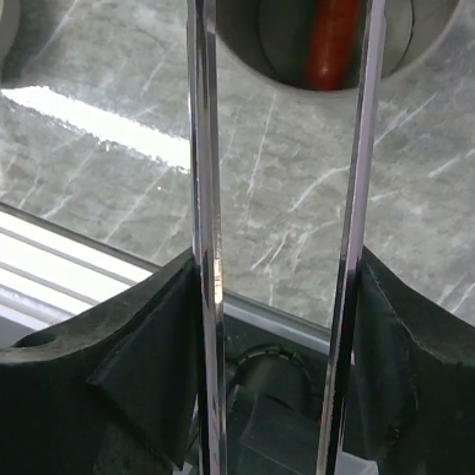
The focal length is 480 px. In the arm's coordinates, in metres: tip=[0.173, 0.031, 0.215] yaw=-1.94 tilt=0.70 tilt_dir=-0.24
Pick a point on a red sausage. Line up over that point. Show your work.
Red sausage: pixel (333, 16)
Spot straight below the gripper: (323, 164)
Gap right in the picture ≈ 0.008 m
Gap up in the picture ≈ 0.099 m
Picture right, in the arm's axes = (cos(yaw), sin(yaw)) = (cos(-1.94), sin(-1.94)) = (-0.361, -0.933)
Picture up, in the arm's axes = (-sin(yaw), cos(yaw)) = (0.933, -0.361)
Move = gap right * picture right + gap up * picture up = 0.008 * (-0.361, -0.933) + 0.099 * (0.933, -0.361) = (0.089, -0.043) m
New position = tip + move = (0.173, 0.031) + (0.089, -0.043) = (0.262, -0.012) m
Distance to move = sqrt(0.089^2 + (-0.043)^2) = 0.099 m
Lined up before the move (within 0.02 m)? 0.099 >= 0.02, so no
